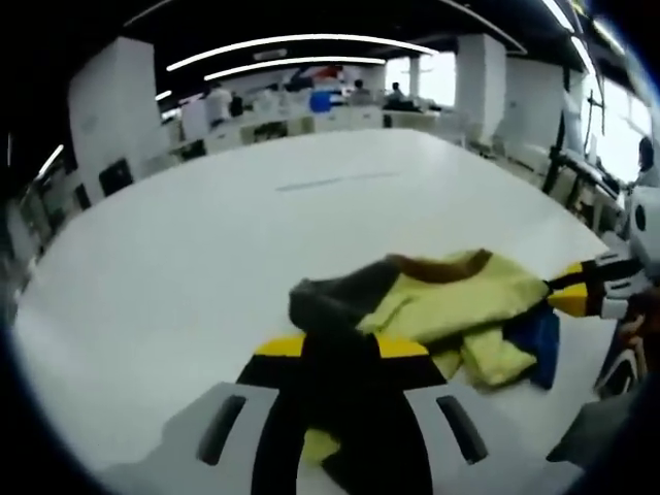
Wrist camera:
From the lens, the white table at (x=206, y=237) is about 31.3cm away.
From the lens, point (x=427, y=242) is about 28.0cm away.
From the lens, the garment at (x=433, y=309) is about 16.8cm away.
From the lens, point (x=400, y=333) is about 16.2cm away.
From the lens, point (x=195, y=110) is about 156.0cm away.
From the lens, point (x=321, y=72) is about 469.9cm away.
